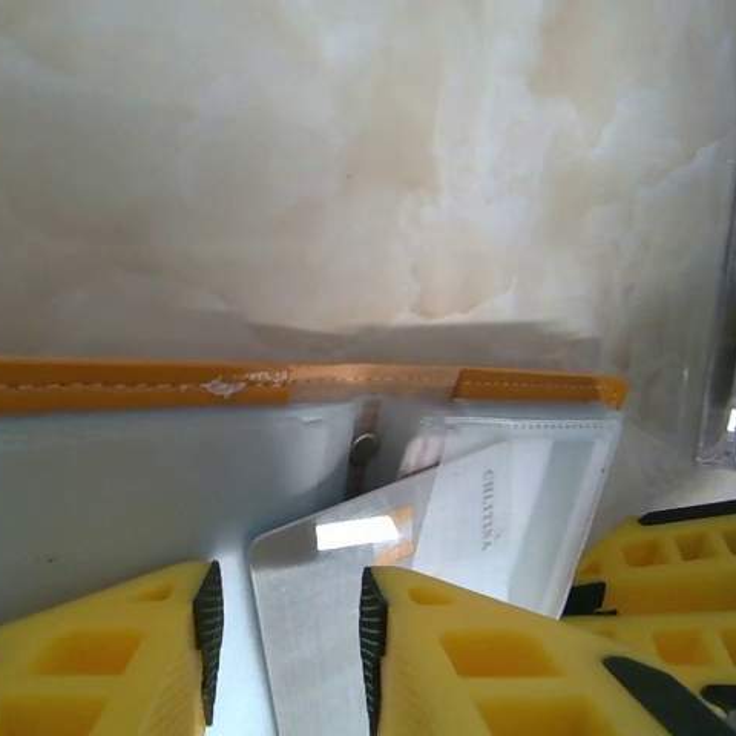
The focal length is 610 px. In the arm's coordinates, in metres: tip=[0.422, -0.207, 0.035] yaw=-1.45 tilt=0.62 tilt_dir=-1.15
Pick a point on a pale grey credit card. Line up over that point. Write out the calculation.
Pale grey credit card: at (307, 615)
Going straight down, the gripper lands at: (280, 582)
Error right in the image ≈ 0.005 m
Error up in the image ≈ -0.009 m
Image right, in the arm's axes = (cos(yaw), sin(yaw)) = (cos(-1.45), sin(-1.45)) = (0.121, -0.993)
Image up, in the arm's axes = (-sin(yaw), cos(yaw)) = (0.993, 0.121)
Move = error right · image right + error up · image up = 0.005 · (0.121, -0.993) + (-0.009) · (0.993, 0.121) = (-0.008, -0.006) m
Target = tip + move = (0.422, -0.207) + (-0.008, -0.006) = (0.414, -0.213) m
Distance to move = √((-0.008)² + (-0.006)²) = 0.010 m
Lined up before moving (within 0.02 m)? 0.010 < 0.02, so yes
